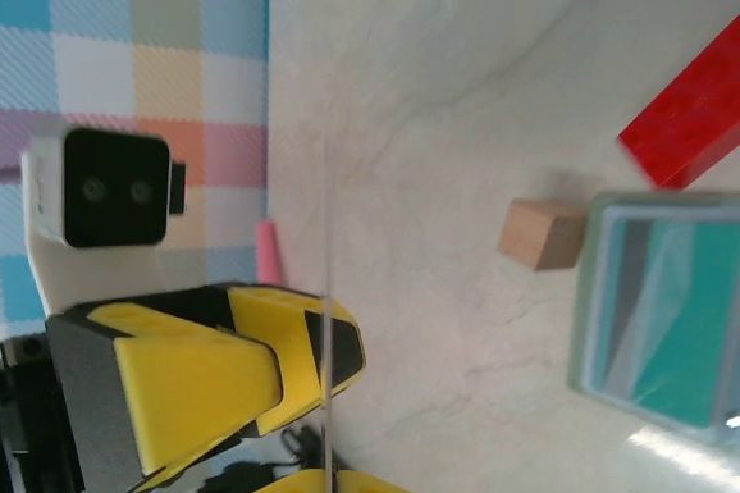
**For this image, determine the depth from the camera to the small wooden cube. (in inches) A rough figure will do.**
10 in

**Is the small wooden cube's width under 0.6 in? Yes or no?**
no

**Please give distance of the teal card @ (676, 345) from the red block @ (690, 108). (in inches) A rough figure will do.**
4 in

